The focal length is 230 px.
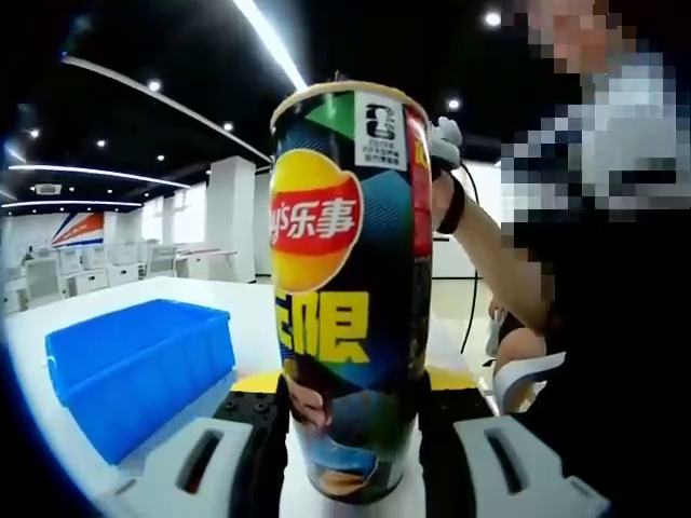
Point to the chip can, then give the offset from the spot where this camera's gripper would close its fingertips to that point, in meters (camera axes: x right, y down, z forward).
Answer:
(351,292), offset (0.002, -0.042, -0.059)

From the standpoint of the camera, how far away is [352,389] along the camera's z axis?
6.7 cm

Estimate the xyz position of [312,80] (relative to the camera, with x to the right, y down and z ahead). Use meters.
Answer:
(-0.497, -2.243, 2.089)

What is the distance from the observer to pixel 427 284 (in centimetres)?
7.5

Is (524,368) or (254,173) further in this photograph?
(254,173)

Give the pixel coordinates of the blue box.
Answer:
[140,373]

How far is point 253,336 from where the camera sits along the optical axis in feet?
1.103

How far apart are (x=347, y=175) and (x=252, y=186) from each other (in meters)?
5.034

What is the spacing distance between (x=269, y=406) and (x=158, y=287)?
863 mm

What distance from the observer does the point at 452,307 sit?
282.9 cm

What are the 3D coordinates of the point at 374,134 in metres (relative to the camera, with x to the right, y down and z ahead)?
(0.006, -0.039, 0.060)

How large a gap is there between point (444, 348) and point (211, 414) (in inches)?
12.22

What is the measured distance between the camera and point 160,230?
4.593 meters

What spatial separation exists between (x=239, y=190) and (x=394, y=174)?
15.503ft

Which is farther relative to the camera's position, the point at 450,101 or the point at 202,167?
the point at 202,167

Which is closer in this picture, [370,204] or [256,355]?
[370,204]

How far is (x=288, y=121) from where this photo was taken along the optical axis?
0.065 meters

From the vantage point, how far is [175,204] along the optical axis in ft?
14.918

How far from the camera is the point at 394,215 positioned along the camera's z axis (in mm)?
65
